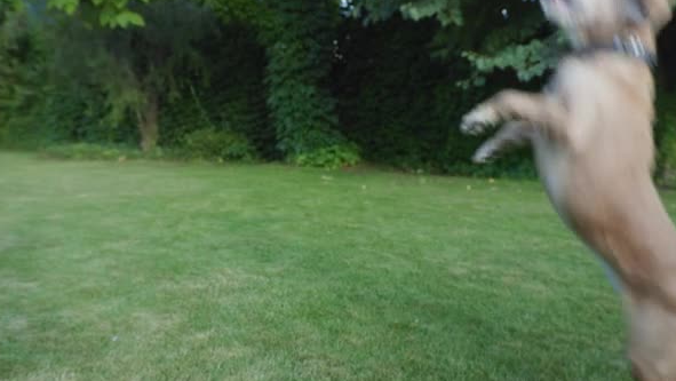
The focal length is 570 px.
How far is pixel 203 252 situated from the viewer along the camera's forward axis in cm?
477

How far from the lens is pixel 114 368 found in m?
2.63

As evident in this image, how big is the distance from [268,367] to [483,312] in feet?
4.69

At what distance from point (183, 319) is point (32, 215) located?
4037mm

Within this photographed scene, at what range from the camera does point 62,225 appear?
19.0 ft

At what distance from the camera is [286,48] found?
12.6 meters

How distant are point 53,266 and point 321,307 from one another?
2.23 metres

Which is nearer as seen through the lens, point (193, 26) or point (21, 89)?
point (193, 26)

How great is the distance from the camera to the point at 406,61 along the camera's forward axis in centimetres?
1222

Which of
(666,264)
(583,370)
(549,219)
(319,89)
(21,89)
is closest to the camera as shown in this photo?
(666,264)

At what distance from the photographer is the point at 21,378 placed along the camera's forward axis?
254 cm

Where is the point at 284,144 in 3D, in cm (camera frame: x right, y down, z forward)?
(-124, -105, 1320)

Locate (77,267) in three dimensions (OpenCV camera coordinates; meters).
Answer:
(-1.96, 0.58, 4.32)

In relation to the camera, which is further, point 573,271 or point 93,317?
point 573,271

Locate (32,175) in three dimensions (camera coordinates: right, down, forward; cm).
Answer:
(-561, -27, 1053)

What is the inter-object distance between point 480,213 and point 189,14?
32.2 ft

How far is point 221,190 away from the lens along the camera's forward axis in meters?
8.39

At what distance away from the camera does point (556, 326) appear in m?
3.22

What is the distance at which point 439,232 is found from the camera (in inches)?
221

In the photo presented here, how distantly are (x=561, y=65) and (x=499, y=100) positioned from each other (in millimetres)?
196

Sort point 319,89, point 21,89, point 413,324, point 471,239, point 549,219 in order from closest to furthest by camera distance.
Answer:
point 413,324 < point 471,239 < point 549,219 < point 319,89 < point 21,89

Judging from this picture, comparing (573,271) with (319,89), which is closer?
(573,271)

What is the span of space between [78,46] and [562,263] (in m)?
13.2
